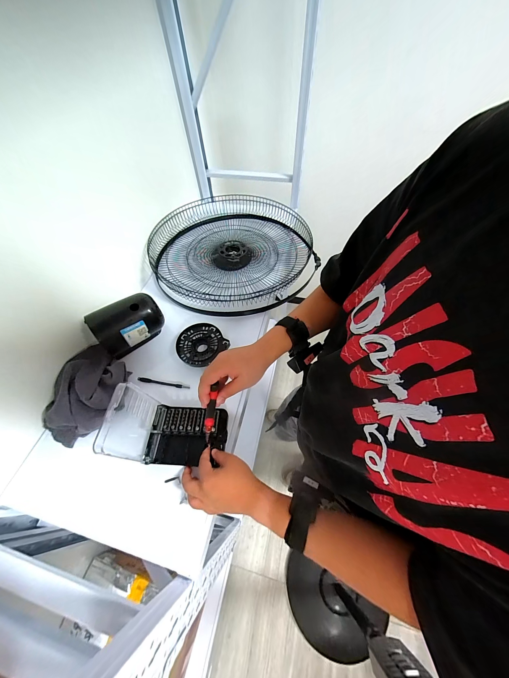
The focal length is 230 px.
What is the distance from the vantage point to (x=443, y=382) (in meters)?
0.193

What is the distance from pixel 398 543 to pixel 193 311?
597mm

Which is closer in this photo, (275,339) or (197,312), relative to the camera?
(275,339)

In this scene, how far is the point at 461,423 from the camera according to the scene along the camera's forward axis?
0.171 meters

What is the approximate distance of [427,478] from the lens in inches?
7.28

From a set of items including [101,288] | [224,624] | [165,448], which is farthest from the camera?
[101,288]

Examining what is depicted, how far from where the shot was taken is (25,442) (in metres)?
0.485

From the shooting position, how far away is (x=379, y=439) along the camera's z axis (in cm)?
24.2

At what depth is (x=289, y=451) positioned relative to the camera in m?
1.282

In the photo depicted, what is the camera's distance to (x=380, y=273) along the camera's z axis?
0.900 ft

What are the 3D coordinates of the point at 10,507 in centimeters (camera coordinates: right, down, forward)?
(-46.0, 31.8, 44.0)

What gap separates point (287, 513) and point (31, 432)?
21.41 inches

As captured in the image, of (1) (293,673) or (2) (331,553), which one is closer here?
(2) (331,553)

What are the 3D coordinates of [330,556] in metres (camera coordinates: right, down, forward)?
(0.093, 0.268, 0.287)

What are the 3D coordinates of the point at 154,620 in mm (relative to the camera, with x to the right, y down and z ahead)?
(-109, 308, 255)

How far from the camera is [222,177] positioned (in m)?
0.897

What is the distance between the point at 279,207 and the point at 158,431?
2.602ft

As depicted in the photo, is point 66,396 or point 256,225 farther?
point 256,225

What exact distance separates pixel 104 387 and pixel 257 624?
1208mm

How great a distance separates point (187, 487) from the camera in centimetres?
39.8

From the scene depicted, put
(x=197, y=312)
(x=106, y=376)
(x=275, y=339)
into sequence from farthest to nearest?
(x=197, y=312) → (x=106, y=376) → (x=275, y=339)

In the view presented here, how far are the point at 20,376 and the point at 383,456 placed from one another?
65.0 cm

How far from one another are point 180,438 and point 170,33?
0.745 meters
